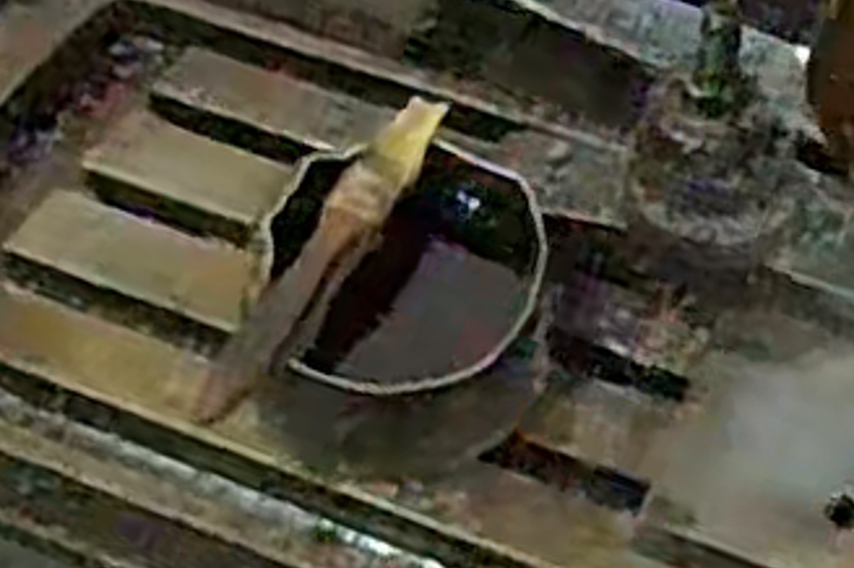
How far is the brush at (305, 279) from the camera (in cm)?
55.1
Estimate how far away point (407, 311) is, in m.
0.553
